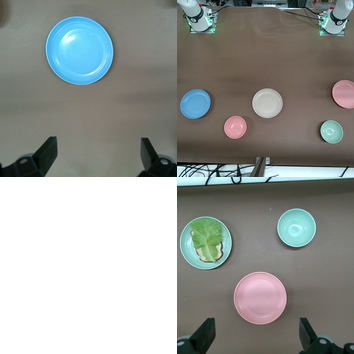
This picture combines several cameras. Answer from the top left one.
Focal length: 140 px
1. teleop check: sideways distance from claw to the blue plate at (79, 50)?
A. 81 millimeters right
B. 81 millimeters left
B
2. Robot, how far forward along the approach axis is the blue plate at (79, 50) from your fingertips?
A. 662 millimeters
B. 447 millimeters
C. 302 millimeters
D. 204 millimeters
C
